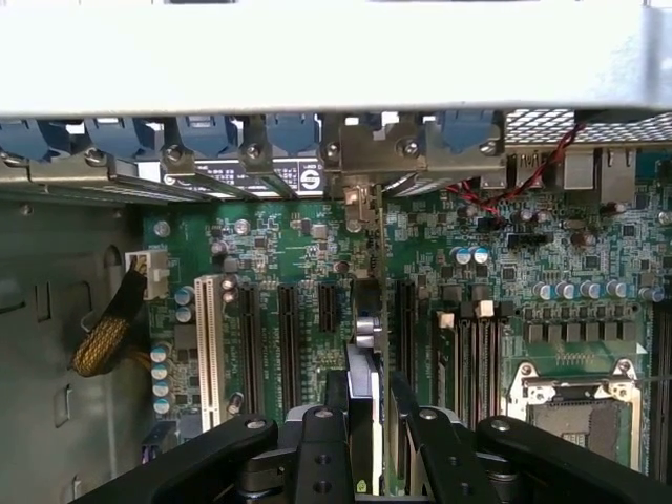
relative depth the surface at (x=646, y=402) wrt the surface at (x=96, y=154) - 12.5 cm.
the surface at (x=96, y=154) → the green motherboard at (x=505, y=264) length - 19.4 cm.
viewer distance to the green motherboard at (x=505, y=264) - 22.1 cm.
Euclidean the surface at (x=487, y=446)–the surface at (x=261, y=202) - 15.8 cm.
farther one between the surface at (x=114, y=248) and the surface at (x=487, y=446) - The surface at (x=114, y=248).
camera-to-surface at (x=479, y=289) distance - 21.8 cm.
